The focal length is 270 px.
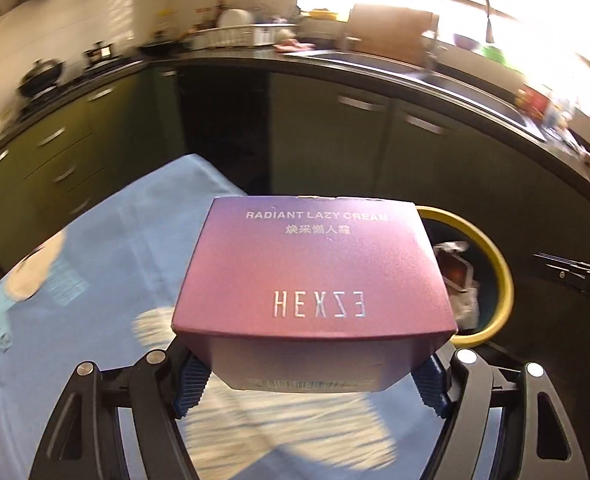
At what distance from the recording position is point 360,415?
15.7 centimetres

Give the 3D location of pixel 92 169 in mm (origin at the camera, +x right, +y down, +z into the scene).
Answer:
(-1069, -364, 1062)

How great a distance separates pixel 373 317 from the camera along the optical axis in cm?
6.2

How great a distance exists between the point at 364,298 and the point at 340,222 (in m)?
0.028

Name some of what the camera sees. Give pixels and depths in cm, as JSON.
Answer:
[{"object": "blue tablecloth", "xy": [107, 263], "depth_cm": 23.7}, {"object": "sink", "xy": [467, 92], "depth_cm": 66.4}, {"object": "yellow-rimmed trash bin", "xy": [501, 284], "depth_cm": 29.2}, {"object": "purple HEXZE cream box", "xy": [313, 279], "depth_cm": 6.9}]

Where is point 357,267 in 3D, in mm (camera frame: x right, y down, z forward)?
(17, 8, 72)

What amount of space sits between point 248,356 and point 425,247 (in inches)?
2.48

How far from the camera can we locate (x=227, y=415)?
156mm

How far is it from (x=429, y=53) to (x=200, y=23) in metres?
1.278

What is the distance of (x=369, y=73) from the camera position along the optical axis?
55.6 cm

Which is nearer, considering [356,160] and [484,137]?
[484,137]

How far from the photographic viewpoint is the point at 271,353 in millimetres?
66

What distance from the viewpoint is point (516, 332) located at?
0.668 meters

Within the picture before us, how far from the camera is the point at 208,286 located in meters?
0.068

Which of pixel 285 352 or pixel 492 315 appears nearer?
pixel 285 352

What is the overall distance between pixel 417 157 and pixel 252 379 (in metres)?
0.660

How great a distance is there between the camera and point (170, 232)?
0.893ft

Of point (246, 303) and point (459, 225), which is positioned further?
point (459, 225)
